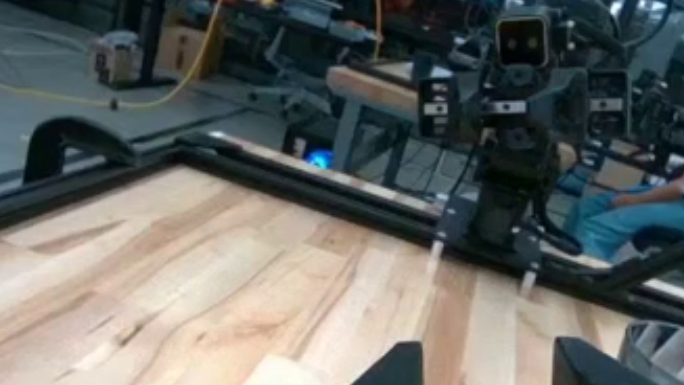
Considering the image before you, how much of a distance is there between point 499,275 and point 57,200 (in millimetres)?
448

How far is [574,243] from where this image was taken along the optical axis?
80.2cm

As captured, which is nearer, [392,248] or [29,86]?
[392,248]

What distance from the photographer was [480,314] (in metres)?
0.631

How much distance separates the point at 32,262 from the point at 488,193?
459mm

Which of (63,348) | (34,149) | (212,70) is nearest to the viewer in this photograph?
(63,348)

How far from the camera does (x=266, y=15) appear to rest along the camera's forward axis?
12.485 ft

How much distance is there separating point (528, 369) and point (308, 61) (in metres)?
3.561

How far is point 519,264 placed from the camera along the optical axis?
739mm

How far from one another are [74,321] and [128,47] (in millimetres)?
4215

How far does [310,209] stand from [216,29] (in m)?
3.976

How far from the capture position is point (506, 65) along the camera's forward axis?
60.5 cm

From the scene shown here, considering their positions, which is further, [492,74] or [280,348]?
[492,74]

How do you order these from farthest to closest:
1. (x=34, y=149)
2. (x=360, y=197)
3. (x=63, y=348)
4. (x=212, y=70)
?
(x=212, y=70), (x=360, y=197), (x=34, y=149), (x=63, y=348)

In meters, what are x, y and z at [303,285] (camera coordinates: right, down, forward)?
(-0.031, 0.082, 0.594)

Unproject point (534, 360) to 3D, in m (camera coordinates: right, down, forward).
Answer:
(0.168, 0.146, 0.565)

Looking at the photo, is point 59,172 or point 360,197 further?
point 360,197

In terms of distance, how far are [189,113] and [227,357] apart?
3.770m

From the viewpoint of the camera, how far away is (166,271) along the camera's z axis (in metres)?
0.555

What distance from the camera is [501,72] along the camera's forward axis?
600 mm

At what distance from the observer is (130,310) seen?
0.482 metres

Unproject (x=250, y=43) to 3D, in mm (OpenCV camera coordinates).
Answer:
(-560, -933, 4470)

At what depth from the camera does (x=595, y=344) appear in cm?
63.4
